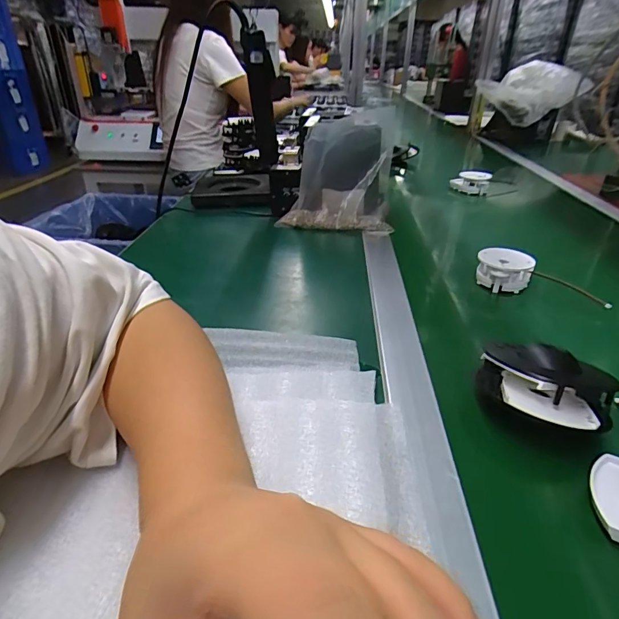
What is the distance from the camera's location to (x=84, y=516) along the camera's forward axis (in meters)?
0.249

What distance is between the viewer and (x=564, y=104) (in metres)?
1.312

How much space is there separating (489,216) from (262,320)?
0.691 m

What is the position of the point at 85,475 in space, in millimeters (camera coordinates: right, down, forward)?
(-142, 105, 271)

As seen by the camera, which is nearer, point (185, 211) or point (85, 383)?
point (85, 383)

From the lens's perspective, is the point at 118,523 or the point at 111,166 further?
the point at 111,166

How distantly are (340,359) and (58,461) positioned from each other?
227 mm

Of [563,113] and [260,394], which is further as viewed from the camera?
[563,113]

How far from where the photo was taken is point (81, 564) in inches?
8.82

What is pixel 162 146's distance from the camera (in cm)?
193.2

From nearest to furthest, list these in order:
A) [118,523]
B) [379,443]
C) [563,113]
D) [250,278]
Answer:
[118,523], [379,443], [250,278], [563,113]

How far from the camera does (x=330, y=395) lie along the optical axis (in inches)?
13.03

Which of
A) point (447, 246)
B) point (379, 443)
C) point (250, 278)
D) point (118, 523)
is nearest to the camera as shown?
point (118, 523)

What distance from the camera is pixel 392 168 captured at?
1.105 metres

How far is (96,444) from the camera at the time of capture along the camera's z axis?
0.901 ft

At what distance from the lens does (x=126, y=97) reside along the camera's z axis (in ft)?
7.093

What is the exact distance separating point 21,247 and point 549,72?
159.4cm

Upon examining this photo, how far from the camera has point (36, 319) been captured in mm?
233

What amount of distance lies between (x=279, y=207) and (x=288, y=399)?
48.7 centimetres

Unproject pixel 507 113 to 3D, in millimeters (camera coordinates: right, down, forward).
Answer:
(629, -623, 1357)

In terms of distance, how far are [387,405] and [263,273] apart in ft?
0.985

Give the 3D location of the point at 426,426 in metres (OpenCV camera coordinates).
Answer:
(0.086, 0.085, 0.313)

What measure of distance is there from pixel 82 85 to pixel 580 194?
2.114 m
